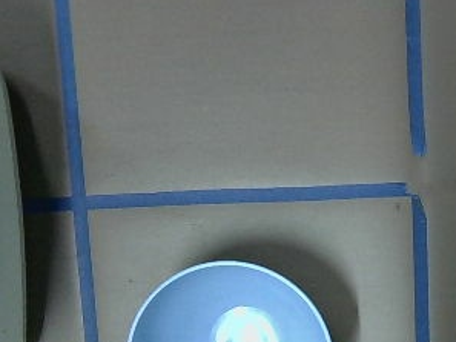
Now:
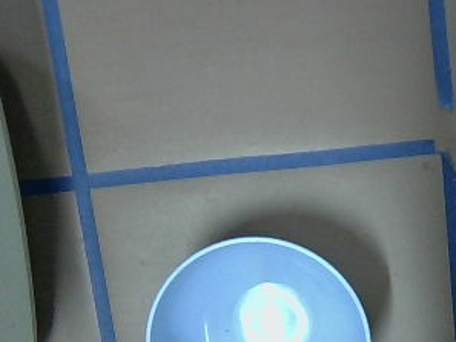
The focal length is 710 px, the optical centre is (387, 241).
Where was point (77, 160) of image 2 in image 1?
[77, 182]
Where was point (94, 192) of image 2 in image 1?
[90, 213]
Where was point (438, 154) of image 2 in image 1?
[409, 196]
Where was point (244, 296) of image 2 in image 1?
[221, 317]
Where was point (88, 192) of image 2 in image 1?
[85, 212]
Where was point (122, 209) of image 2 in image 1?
[114, 229]
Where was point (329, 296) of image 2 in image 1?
[300, 321]
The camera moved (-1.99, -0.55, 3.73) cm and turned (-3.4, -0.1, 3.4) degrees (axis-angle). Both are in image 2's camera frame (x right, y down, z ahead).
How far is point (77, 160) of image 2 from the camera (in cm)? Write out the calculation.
Match in image 1: (77, 182)
Lens distortion: small
With the camera's turn undone = (77, 182) rotated by (3.4, 0.1, -3.4) degrees = (72, 158)
Shift in x = 72 − 77 = -5 px, too small to triangulate
Depth by eye ≈ 46.1 cm
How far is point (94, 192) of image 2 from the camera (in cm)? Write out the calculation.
Match in image 1: (90, 213)
Lens distortion: small
With the camera's turn undone = (90, 213) rotated by (3.4, 0.1, -3.4) degrees = (88, 188)
Shift in x = 88 − 94 = -6 px, too small to triangulate
Depth by eye ≈ 46.6 cm
